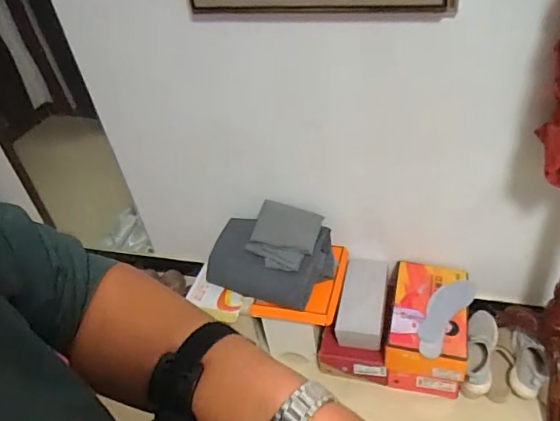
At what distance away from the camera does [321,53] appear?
1.258 metres

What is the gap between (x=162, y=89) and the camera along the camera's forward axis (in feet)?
5.066

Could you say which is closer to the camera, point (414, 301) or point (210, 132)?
point (414, 301)

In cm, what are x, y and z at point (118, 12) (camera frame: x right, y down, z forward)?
(-46.9, -58.1, 136.8)

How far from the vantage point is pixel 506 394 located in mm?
1393

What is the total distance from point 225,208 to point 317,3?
2.817 feet

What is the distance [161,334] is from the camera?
36.5 cm

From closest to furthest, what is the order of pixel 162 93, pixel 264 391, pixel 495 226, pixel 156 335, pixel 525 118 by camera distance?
1. pixel 264 391
2. pixel 156 335
3. pixel 525 118
4. pixel 495 226
5. pixel 162 93

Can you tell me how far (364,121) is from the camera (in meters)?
1.425

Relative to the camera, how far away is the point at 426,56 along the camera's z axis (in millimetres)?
1189

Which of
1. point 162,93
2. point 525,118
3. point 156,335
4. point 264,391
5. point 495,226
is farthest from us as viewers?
point 162,93

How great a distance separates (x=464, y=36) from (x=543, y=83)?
0.737ft

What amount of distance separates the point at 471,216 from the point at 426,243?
18.0cm

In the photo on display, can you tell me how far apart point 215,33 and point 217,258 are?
68.0 centimetres

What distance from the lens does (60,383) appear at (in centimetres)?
27.3

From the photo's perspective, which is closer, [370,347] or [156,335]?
[156,335]

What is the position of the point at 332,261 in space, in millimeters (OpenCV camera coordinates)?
(173, 158, 1530)

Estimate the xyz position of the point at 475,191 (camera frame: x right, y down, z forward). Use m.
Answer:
(0.613, -0.060, 1.432)

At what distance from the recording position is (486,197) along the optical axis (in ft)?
4.598

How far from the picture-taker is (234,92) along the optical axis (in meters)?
1.467

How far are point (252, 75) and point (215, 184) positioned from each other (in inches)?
18.21

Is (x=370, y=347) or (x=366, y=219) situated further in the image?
(x=366, y=219)

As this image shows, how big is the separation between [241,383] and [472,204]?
128.4 cm
